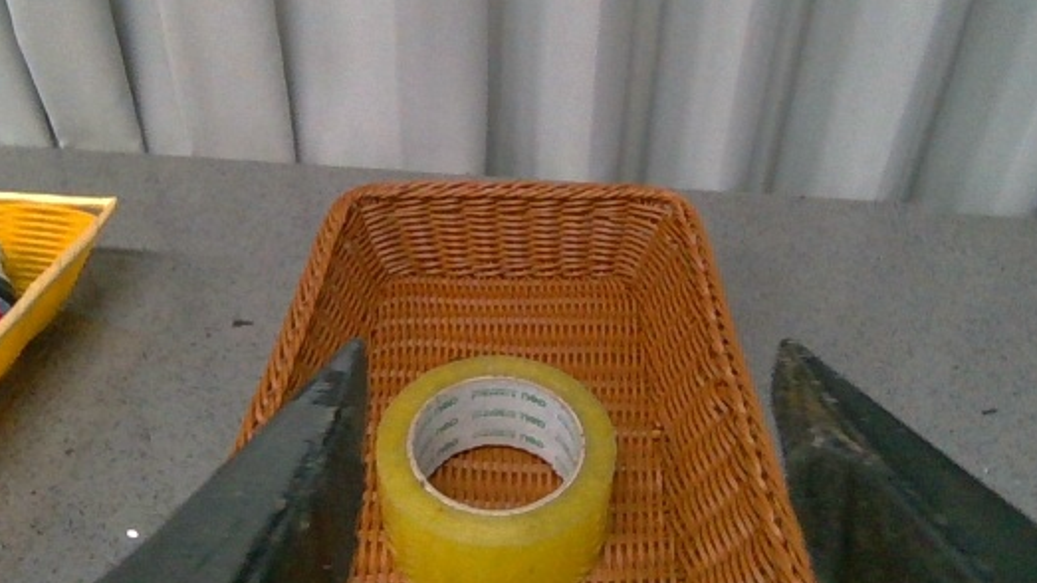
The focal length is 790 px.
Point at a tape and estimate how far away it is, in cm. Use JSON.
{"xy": [490, 544], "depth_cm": 32.6}
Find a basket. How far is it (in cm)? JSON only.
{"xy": [657, 332], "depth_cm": 49.1}
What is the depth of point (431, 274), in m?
0.562
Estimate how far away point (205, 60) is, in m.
0.671
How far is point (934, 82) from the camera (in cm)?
63.3
